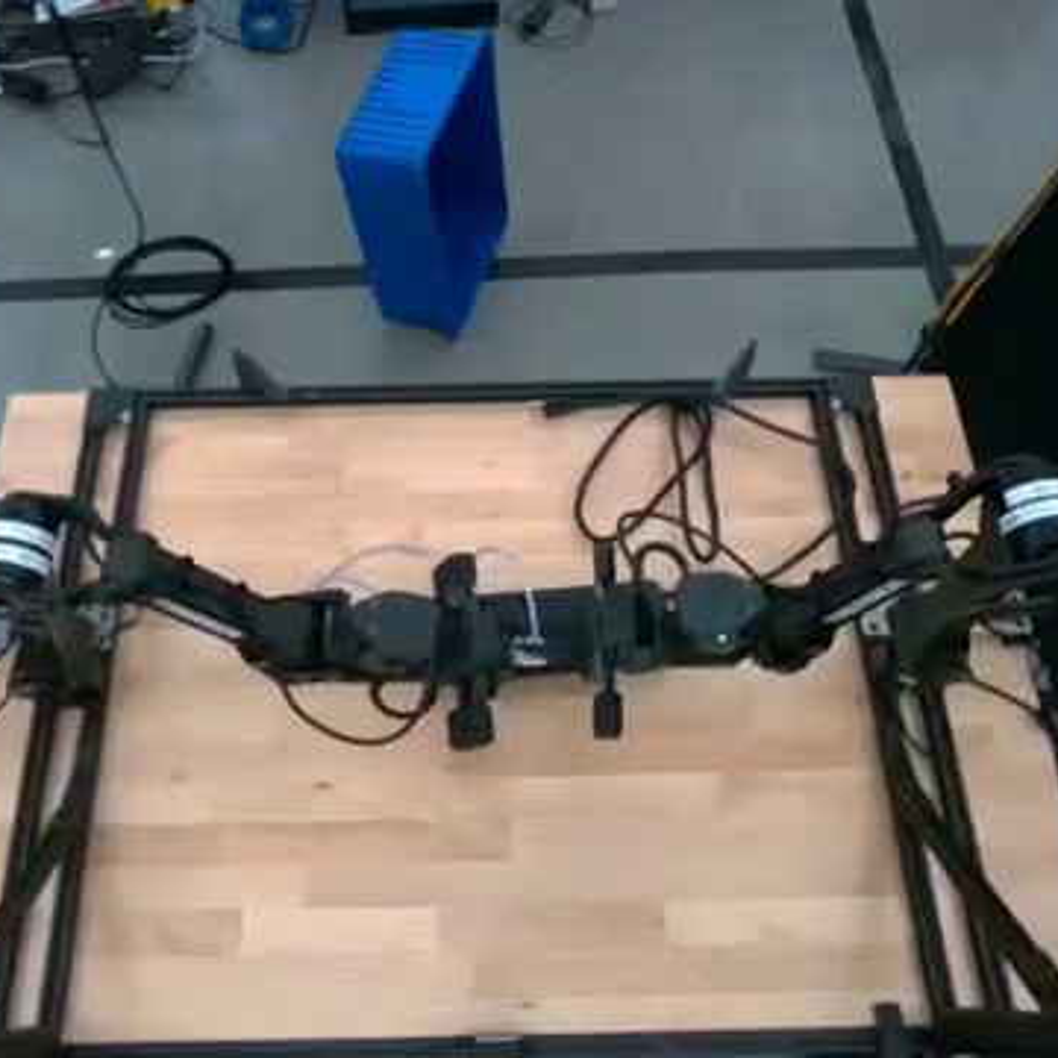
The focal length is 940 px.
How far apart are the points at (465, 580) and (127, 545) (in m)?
0.328
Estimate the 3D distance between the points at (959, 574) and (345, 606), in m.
0.506
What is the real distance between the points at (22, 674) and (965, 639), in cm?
90.1
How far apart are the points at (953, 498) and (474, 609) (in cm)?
40.3
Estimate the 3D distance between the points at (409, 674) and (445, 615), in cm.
6.6
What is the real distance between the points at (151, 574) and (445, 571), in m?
0.307
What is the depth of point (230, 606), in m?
0.777
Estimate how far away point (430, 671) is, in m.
0.882
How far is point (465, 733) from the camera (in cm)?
87.1
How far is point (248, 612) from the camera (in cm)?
79.2
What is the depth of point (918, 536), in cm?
72.2
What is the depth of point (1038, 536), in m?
0.677
